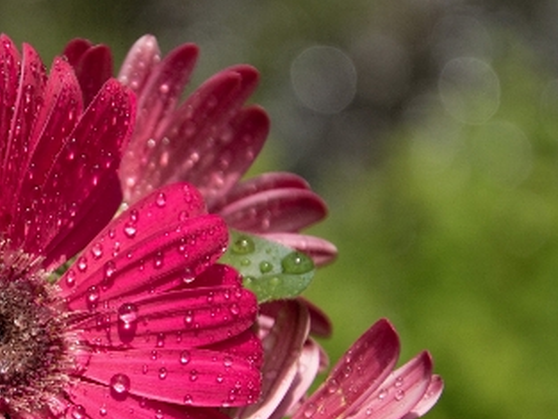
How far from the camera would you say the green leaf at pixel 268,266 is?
about 255 mm
